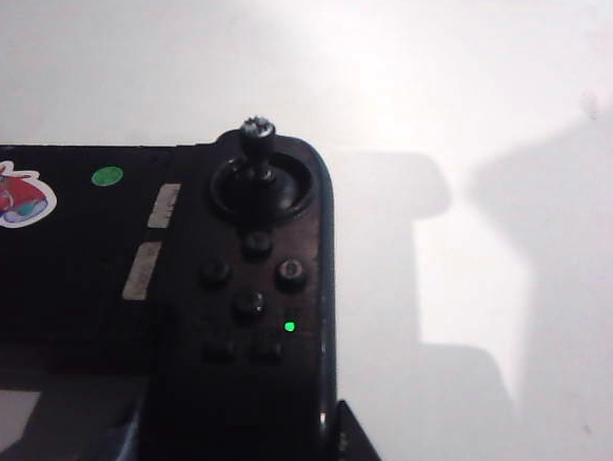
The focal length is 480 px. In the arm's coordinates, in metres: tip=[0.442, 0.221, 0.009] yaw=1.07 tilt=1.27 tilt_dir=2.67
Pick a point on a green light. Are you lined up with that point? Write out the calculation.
Green light: pixel (290, 327)
Going straight down, the gripper lands at: (237, 407)
Gap right in the image ≈ 0.010 m
Gap up in the image ≈ 0.015 m
Image right, in the arm's axes = (cos(yaw), sin(yaw)) = (cos(1.07), sin(1.07)) = (0.480, 0.877)
Image up, in the arm's axes = (-sin(yaw), cos(yaw)) = (-0.877, 0.480)
Move = gap right × image right + gap up × image up = 0.010 × (0.480, 0.877) + 0.015 × (-0.877, 0.480) = (-0.008, 0.016) m
Target = tip + move = (0.442, 0.221) + (-0.008, 0.016) = (0.434, 0.237) m
Distance to move = √((-0.008)² + 0.016²) = 0.018 m
Lined up (within 0.02 m)? 0.018 < 0.02, so yes
